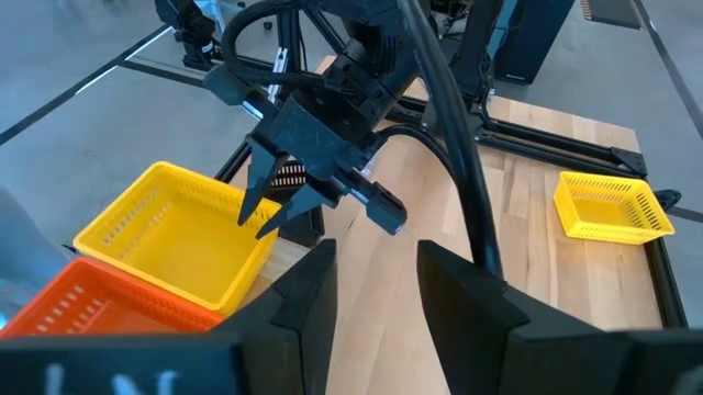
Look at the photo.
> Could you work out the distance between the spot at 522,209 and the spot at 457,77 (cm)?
28.3 cm
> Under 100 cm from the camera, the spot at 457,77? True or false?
true
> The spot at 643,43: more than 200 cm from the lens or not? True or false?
true
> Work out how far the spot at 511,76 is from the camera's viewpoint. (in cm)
248.2 cm
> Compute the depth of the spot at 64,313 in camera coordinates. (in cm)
29.6 cm
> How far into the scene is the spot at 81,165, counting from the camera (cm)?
166.2 cm
